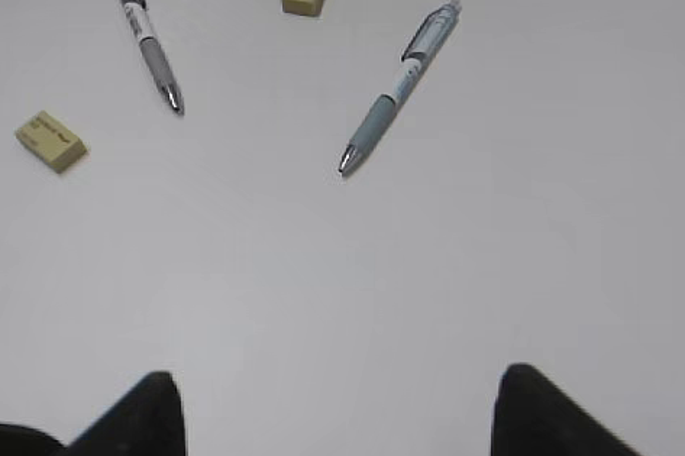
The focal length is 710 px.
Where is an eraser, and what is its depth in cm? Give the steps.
Location: (45, 135)
Opposite edges: (27, 122), (74, 160)
Apparent size = √((74 − 27)² + (160 − 122)²) = 60 px
Real size ≈ 3.4 cm
Distance from the camera = focal length × real size ÷ apparent size = 710 × 3.4 ÷ 60 = 40.2 cm
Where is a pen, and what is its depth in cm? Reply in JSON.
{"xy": [440, 22], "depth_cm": 42.7}
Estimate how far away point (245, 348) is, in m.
0.34
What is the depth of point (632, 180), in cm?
38.2
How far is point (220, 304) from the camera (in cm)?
35.4
